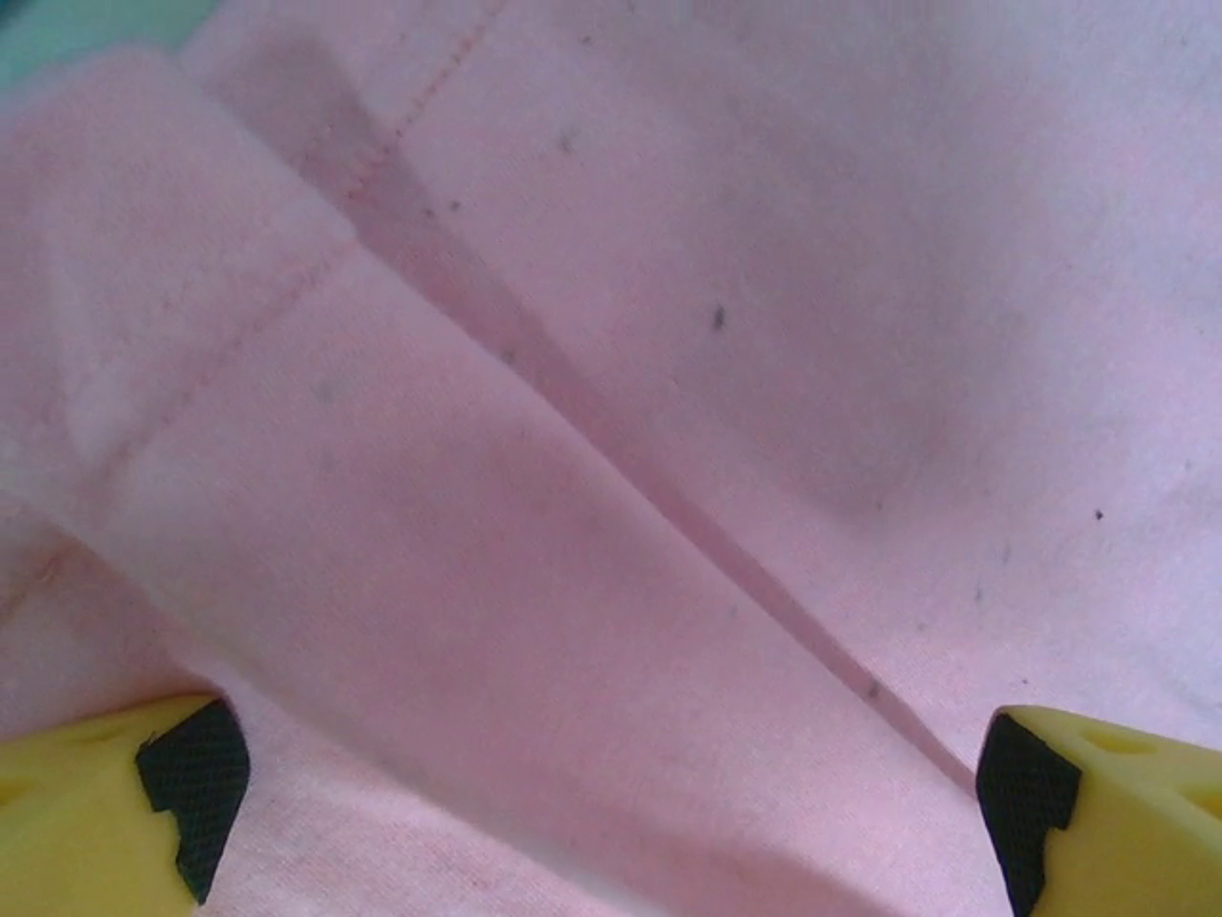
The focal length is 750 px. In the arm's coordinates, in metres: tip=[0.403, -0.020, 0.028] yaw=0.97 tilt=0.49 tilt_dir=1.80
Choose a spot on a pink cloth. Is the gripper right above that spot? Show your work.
Pink cloth: pixel (764, 287)
Where the gripper would land: (569, 692)
Gap right in the image ≈ 0.030 m
Gap up in the image ≈ 0.059 m
Image right, in the arm's axes = (cos(yaw), sin(yaw)) = (cos(0.97), sin(0.97)) = (0.565, 0.825)
Image up, in the arm's axes = (-sin(yaw), cos(yaw)) = (-0.825, 0.565)
Move = gap right × image right + gap up × image up = 0.030 × (0.565, 0.825) + 0.059 × (-0.825, 0.565) = (-0.032, 0.058) m
Target = tip + move = (0.403, -0.020) + (-0.032, 0.058) = (0.371, 0.038) m
Distance to move = √((-0.032)² + 0.058²) = 0.066 m
Lined up (within 0.02 m)? 0.066 ≥ 0.02, so no
